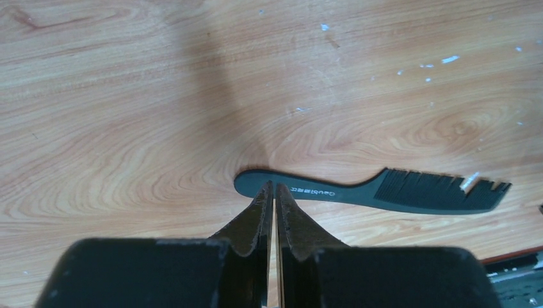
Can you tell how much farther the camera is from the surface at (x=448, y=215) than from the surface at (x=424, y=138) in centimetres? around 5.1 cm
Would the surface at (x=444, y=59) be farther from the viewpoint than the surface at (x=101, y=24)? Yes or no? yes
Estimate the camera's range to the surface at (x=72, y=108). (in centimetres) around 12.4 cm
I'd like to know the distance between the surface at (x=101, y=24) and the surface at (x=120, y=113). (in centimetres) around 3.8 cm
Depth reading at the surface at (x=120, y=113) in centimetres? around 12.8 cm
